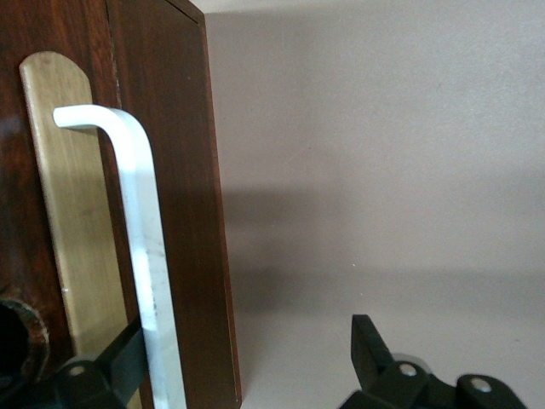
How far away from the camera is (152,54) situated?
7.66 inches

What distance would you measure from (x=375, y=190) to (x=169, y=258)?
15.6cm

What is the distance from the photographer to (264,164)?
0.887ft

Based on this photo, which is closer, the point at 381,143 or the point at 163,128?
the point at 163,128

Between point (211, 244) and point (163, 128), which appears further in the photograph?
point (211, 244)

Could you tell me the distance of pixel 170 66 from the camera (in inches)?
8.39

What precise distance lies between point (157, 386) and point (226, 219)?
16.8 centimetres

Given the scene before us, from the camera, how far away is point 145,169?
12.0 cm

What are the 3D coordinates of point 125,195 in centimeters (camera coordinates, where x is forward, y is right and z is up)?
(11.7, -5.3, 0.4)

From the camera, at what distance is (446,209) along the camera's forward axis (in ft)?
0.79

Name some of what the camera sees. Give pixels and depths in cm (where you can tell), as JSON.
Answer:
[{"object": "white loop handle", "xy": [140, 256], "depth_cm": 12.1}, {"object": "drawer", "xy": [163, 214]}]

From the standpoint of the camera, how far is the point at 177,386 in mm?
138

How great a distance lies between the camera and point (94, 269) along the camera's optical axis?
145 millimetres

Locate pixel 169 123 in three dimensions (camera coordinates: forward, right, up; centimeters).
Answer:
(21.0, -6.8, 5.4)

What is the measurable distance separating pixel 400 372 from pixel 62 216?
0.14 meters

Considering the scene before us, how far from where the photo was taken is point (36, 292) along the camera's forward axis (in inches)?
4.80

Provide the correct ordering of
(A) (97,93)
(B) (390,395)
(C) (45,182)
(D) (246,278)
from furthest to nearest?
(D) (246,278) > (A) (97,93) > (C) (45,182) > (B) (390,395)

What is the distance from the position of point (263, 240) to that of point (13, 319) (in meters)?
0.19
